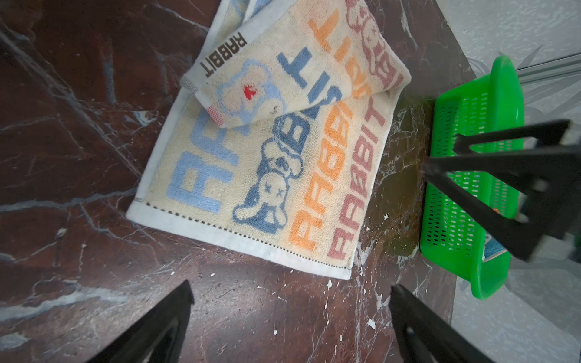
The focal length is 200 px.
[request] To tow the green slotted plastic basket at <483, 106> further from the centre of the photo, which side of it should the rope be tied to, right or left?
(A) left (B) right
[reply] (B) right
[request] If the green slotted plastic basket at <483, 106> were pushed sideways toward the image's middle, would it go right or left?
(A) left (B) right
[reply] (A) left
